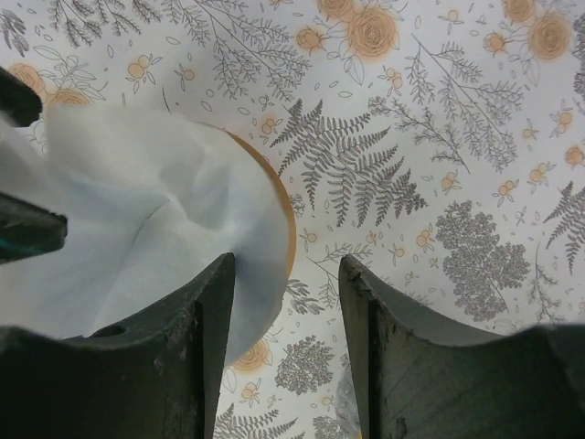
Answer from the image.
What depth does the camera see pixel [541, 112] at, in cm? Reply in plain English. Pixel [541, 112] lies at roughly 34 centimeters from the camera.
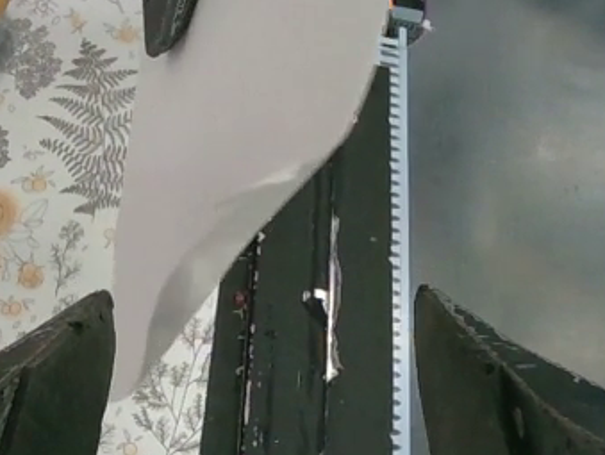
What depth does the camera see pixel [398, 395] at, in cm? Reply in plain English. Pixel [398, 395] lies at roughly 54 centimeters from the camera.
